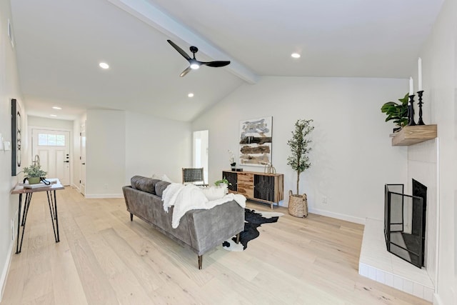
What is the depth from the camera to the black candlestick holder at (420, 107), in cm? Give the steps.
Edge pixels: (420, 90), (421, 125)
True span across the line of sight ≈ 31.4 cm
Span in the image = √((421 - 420)² + (125 - 90)²) = 35 px
Focal length ≈ 190 px
Distance from the camera = focal length · true span / span in the image = 190 · 31.4 / 35 = 170.5 cm
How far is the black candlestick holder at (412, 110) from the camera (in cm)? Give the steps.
Edge pixels: (410, 94), (411, 125)
True span across the line of sight ≈ 30.6 cm
Span in the image = √((411 - 410)² + (125 - 94)²) = 31 px
Distance from the camera = focal length · true span / span in the image = 190 · 30.6 / 31 = 187.5 cm
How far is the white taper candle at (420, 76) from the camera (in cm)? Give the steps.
Edge pixels: (419, 57), (420, 91)
True span across the line of sight ≈ 32.2 cm
Span in the image = √((420 - 419)² + (91 - 57)²) = 34 px
Distance from the camera = focal length · true span / span in the image = 190 · 32.2 / 34 = 179.9 cm
